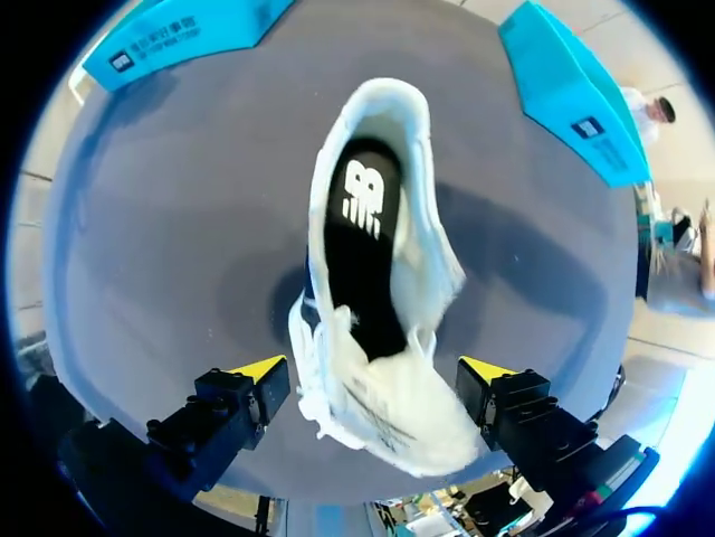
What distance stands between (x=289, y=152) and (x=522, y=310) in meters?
0.328

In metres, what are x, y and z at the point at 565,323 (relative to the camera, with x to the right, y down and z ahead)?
(0.320, 0.081, 0.290)

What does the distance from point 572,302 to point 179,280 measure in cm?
54.8

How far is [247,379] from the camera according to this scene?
70 mm

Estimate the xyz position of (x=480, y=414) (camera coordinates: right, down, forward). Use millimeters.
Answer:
(42, 55, 74)

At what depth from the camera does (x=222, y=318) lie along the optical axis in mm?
194

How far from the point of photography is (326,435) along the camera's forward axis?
8.66 inches

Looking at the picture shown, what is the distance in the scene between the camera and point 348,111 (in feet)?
0.364

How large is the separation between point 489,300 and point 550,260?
131 millimetres

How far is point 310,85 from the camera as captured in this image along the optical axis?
7.56 inches

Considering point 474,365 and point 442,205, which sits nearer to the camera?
point 474,365

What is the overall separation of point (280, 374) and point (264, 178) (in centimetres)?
18.0

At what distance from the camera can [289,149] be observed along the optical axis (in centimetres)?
19.6

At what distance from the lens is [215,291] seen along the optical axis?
19.1 centimetres

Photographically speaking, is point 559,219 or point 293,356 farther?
point 559,219

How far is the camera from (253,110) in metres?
0.183

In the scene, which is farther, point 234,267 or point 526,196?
point 526,196

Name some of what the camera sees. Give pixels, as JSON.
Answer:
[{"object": "tongue", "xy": [391, 407]}, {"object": "dark insole", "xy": [359, 263]}]
